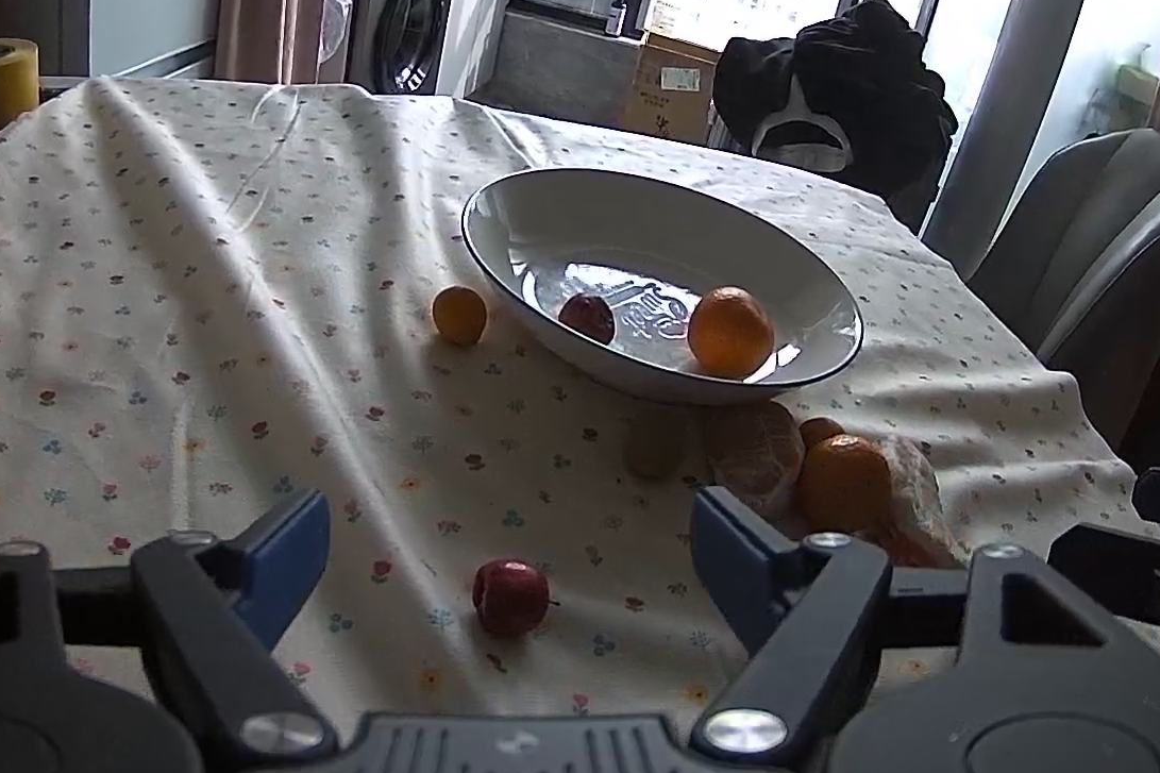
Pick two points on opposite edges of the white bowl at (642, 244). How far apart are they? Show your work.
Physical span ≈ 20.0 cm
Edge pixels: (461, 225), (854, 356)
Span in pixels = √((854 − 461)² + (356 − 225)²) = 414 px
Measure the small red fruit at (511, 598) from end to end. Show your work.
Physical span ≈ 2.4 cm
Edge pixels: (472, 598), (550, 598)
Span in pixels = 550 − 472 = 78 px
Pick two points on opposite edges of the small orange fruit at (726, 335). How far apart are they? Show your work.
Physical span ≈ 3.9 cm
Edge pixels: (694, 357), (763, 311)
Span in pixels = √((763 − 694)² + (357 − 311)²) = 83 px
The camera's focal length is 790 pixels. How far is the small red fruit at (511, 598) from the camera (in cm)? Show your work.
Distance from the camera = focal length × physical span ÷ span in pixels = 790 × 2.4 ÷ 78 = 24.3 cm
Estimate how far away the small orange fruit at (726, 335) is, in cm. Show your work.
Distance from the camera = focal length × physical span ÷ span in pixels = 790 × 3.9 ÷ 83 = 37.1 cm
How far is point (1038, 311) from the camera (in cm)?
114.5
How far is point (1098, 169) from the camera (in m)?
1.067
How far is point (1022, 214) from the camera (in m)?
1.211
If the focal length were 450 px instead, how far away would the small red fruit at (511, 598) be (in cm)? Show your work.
Distance from the camera = focal length × physical span ÷ span in pixels = 450 × 2.4 ÷ 78 = 13.8 cm
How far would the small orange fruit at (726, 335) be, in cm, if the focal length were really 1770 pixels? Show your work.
Distance from the camera = focal length × physical span ÷ span in pixels = 1770 × 3.9 ÷ 83 = 83.2 cm
